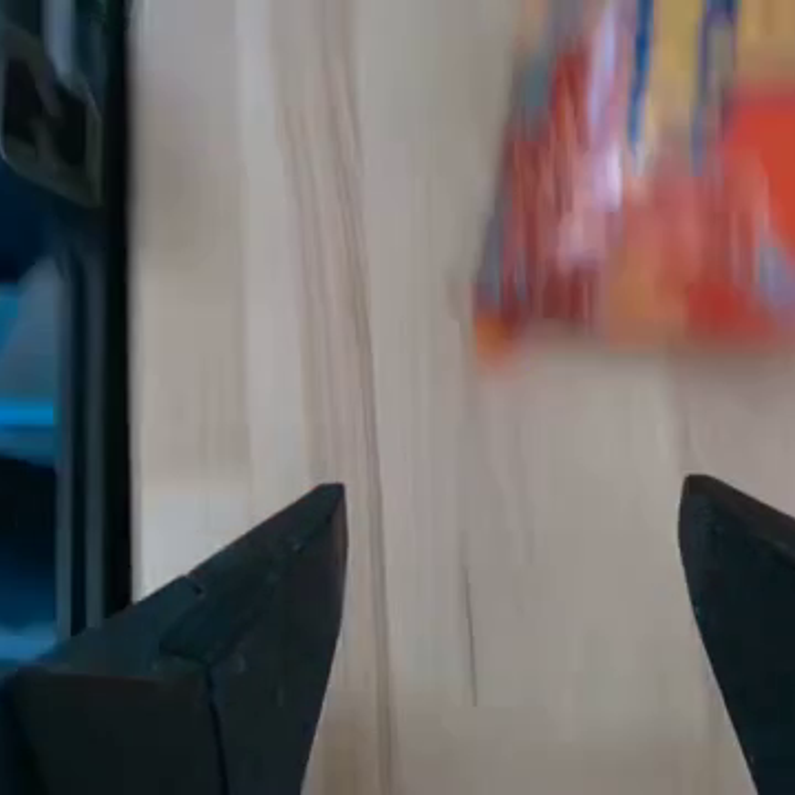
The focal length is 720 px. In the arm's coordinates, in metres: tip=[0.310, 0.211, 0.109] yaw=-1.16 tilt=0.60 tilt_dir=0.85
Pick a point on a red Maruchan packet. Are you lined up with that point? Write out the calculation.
Red Maruchan packet: at (670, 219)
Spot straight below the gripper: (579, 523)
Gap right in the image ≈ 0.028 m
Gap up in the image ≈ 0.083 m
Image right, in the arm's axes = (cos(yaw), sin(yaw)) = (cos(-1.16), sin(-1.16)) = (0.399, -0.917)
Image up, in the arm's axes = (-sin(yaw), cos(yaw)) = (0.917, 0.399)
Move = gap right × image right + gap up × image up = 0.028 × (0.399, -0.917) + 0.083 × (0.917, 0.399) = (0.087, 0.007) m
Goal = tip + move = (0.310, 0.211) + (0.087, 0.007) = (0.397, 0.218) m
Distance to move = √(0.087² + 0.007²) = 0.087 m
Lined up (within 0.02 m)? 0.087 ≥ 0.02, so no
